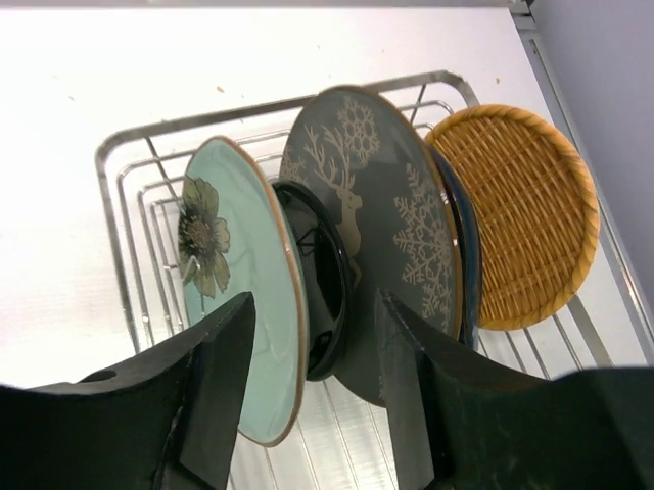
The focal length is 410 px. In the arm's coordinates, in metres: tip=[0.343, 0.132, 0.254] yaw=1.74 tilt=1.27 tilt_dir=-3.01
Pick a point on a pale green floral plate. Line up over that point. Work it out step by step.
Pale green floral plate: at (253, 245)
Spot straight below the gripper: (307, 323)
Offset right in the image ≈ -0.029 m
Offset up in the image ≈ 0.049 m
Image right, in the arm's axes = (cos(yaw), sin(yaw)) = (cos(1.74), sin(1.74)) = (-0.168, 0.986)
Image up, in the arm's axes = (-sin(yaw), cos(yaw)) = (-0.986, -0.168)
Move = offset right × image right + offset up × image up = -0.029 × (-0.168, 0.986) + 0.049 × (-0.986, -0.168) = (-0.043, -0.037) m
Goal = tip + move = (0.343, 0.132) + (-0.043, -0.037) = (0.300, 0.095) m
Distance to move = √((-0.043)² + (-0.037)²) = 0.057 m
Lined up already (within 0.02 m)? 0.057 ≥ 0.02, so no
